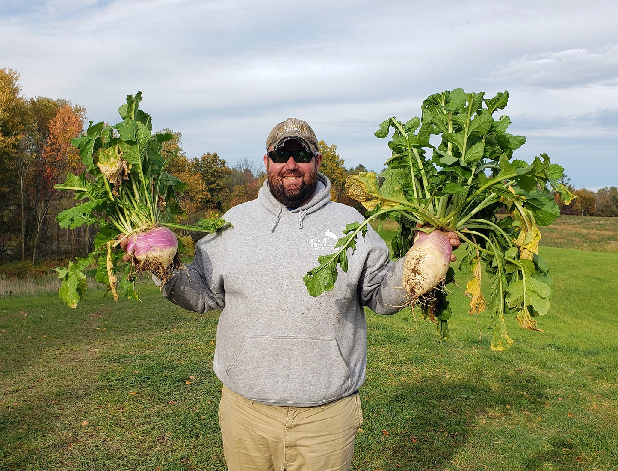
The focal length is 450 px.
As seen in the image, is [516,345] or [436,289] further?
[516,345]

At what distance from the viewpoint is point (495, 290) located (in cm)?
307

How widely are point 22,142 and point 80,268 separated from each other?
3698 centimetres

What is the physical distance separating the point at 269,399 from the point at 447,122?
2.20m

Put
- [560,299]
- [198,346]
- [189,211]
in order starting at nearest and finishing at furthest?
[198,346]
[560,299]
[189,211]

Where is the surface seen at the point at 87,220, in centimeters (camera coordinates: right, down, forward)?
(-155, -11, 317)

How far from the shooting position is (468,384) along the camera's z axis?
7.28 m

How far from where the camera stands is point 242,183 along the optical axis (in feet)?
188

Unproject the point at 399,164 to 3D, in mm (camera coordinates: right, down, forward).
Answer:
(623, -493, 3127)

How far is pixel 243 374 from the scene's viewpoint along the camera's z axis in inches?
118

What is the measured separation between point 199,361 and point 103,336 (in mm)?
2903

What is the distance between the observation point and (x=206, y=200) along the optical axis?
44625mm

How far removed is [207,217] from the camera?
3838 mm

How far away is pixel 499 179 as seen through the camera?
270 centimetres

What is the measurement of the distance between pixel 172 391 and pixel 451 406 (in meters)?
4.05

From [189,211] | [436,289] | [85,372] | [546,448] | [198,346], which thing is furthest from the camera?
[189,211]

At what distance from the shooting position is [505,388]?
7.24 meters

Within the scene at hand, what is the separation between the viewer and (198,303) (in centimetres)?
329

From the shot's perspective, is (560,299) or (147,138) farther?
(560,299)

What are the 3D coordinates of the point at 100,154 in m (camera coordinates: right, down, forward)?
(-1.51, -0.58, 3.28)

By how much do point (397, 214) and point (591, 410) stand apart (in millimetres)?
5507

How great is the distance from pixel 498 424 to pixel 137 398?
195 inches

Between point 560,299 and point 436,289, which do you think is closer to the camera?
point 436,289
